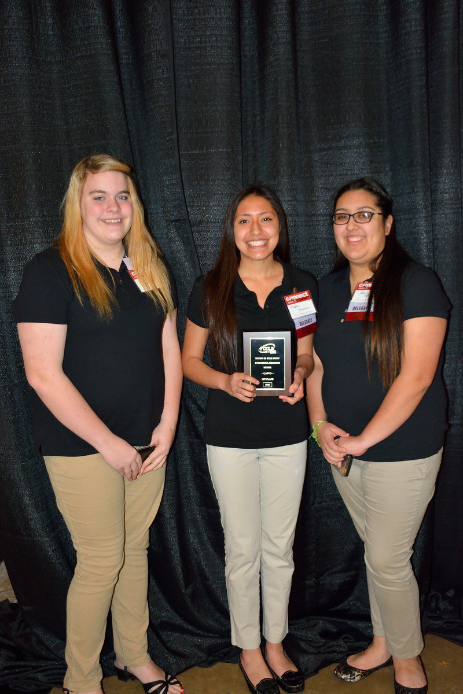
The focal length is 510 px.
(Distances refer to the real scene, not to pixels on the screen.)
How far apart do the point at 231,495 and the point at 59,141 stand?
1.56 metres

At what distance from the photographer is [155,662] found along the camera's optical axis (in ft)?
6.93

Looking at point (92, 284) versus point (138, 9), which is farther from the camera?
point (138, 9)

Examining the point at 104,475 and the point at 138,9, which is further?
the point at 138,9

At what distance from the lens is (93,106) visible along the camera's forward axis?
2.04 meters

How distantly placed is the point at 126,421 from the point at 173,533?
82 centimetres

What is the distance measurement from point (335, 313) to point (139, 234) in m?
0.75

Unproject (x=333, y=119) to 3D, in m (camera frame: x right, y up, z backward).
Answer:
(0.43, 0.95, -2.13)

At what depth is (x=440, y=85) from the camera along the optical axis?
207 cm

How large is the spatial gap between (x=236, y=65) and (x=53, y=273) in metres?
1.20

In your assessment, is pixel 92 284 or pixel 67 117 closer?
pixel 92 284

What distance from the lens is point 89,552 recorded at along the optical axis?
1.68 meters

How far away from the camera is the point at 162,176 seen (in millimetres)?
2107

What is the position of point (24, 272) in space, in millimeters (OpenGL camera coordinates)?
(-627, 225, -1542)

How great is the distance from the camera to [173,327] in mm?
1883

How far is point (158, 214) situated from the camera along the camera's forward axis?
2.17m

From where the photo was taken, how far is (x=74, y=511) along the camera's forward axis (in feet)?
5.43

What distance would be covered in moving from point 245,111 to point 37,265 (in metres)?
1.18

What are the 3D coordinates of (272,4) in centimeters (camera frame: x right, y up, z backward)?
(16, 136, -203)

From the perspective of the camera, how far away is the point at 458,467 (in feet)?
7.58

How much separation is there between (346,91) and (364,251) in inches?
31.5
